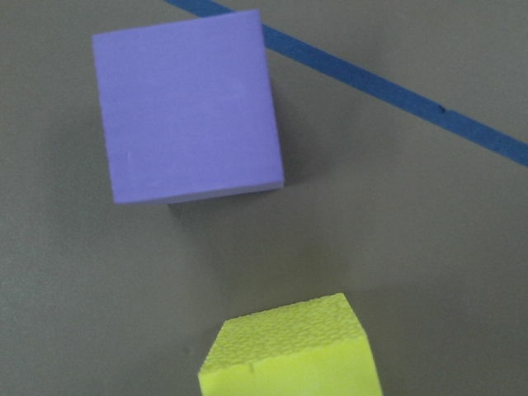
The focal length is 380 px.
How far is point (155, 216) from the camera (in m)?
0.199
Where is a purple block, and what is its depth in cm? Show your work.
Pixel: (186, 106)
Edges: (102, 122), (272, 98)
Span in pixels = √((272 - 102)² + (122 - 98)²) = 172 px
Real span ≈ 6.0 cm
Depth = focal length · real span / span in pixels = 380 · 6.0 / 172 = 13.3 cm
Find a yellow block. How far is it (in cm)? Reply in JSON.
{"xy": [289, 355], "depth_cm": 12.1}
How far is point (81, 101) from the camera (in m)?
0.200
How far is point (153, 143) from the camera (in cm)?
13.1
